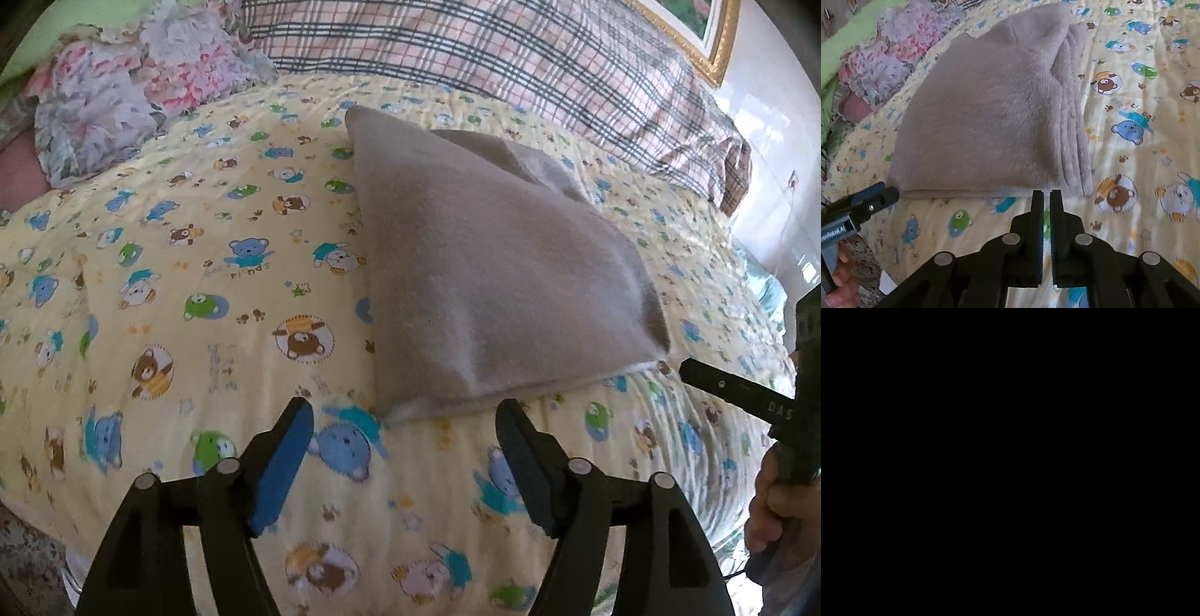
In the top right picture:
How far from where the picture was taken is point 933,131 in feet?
0.672

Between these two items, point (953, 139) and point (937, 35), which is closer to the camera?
point (953, 139)

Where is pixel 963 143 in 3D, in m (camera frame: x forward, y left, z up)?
(0.185, 0.041, 0.009)

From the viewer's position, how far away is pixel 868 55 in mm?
507

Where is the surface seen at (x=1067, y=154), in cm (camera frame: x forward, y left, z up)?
(13.3, -3.5, 0.0)

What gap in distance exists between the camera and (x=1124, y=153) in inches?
5.73

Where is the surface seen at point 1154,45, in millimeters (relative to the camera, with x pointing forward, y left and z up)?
(186, -160, 123)

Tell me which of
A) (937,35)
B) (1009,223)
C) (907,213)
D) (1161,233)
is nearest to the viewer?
(1161,233)

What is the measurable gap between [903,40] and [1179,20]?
686 millimetres

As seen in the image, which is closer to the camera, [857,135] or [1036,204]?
[1036,204]

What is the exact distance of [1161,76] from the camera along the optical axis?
0.162 m

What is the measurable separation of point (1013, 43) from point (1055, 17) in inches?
2.33

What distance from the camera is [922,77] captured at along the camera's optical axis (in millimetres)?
498

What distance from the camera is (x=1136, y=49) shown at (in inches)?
7.66

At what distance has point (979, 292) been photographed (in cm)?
5.7

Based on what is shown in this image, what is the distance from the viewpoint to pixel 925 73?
0.507 meters

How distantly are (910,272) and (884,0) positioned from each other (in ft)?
2.674

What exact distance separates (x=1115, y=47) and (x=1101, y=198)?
0.584 feet

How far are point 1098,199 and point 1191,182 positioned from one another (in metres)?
0.066

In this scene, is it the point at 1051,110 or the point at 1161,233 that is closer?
the point at 1161,233

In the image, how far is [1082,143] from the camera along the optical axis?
146mm

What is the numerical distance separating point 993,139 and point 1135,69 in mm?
155

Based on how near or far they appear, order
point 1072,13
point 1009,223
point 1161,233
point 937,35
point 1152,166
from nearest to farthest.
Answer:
point 1161,233 < point 1152,166 < point 1009,223 < point 1072,13 < point 937,35
